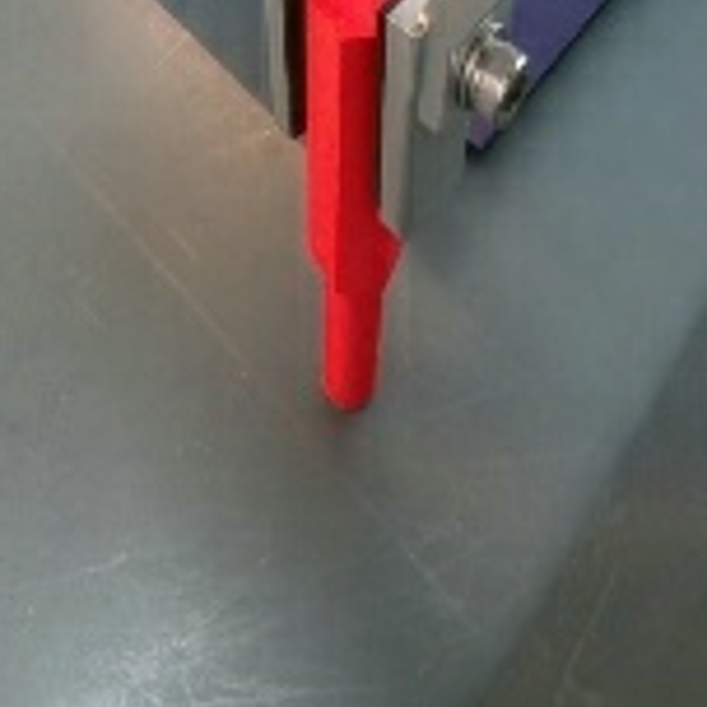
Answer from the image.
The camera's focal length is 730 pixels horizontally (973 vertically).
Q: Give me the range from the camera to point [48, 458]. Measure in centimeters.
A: approximately 19.2 centimeters
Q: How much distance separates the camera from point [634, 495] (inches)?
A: approximately 7.3 inches
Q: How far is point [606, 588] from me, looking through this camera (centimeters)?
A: approximately 17.0 centimeters
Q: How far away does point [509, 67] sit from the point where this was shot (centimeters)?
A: approximately 11.1 centimeters
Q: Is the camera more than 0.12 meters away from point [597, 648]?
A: yes
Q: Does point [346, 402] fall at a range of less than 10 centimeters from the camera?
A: no
